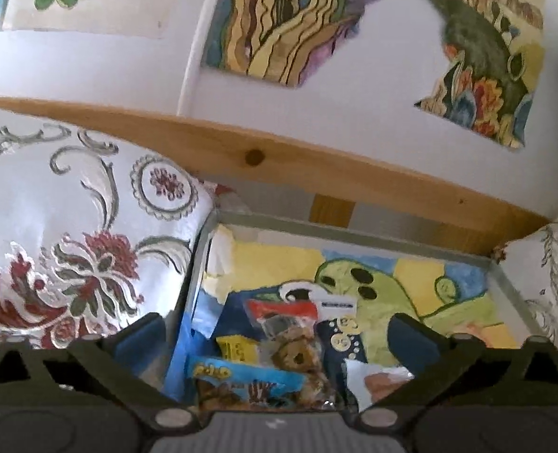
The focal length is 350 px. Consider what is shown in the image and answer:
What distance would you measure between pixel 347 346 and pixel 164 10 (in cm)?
42.4

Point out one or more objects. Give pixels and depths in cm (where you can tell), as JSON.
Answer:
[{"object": "blue cookie bag", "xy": [237, 378], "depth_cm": 19.5}, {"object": "dark blue packet", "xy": [340, 339], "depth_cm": 26.6}, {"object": "wooden rail", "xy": [321, 172], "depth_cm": 39.8}, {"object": "grey metal tray", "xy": [345, 229]}, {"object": "red-topped packet", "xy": [282, 312], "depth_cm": 26.5}]

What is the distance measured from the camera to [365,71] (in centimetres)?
42.5

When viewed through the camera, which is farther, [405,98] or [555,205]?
[555,205]

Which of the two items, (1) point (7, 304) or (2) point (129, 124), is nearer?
(1) point (7, 304)

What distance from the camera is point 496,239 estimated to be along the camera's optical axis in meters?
0.462

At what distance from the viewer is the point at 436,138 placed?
0.470 metres

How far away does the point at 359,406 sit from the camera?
204 millimetres

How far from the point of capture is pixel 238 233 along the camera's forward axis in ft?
1.146

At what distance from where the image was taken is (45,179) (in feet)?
0.673

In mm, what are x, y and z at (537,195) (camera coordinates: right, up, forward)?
(494, 61, 533)

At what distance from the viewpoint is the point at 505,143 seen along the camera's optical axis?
1.605ft

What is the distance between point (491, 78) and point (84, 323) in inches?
23.75

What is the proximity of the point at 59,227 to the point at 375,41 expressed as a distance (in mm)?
426

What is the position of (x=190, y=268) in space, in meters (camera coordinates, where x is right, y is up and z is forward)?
(-0.069, -0.032, 0.266)

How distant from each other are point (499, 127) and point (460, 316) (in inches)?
13.47

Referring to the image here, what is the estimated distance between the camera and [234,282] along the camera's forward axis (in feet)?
0.997

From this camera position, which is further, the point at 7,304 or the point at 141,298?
the point at 141,298
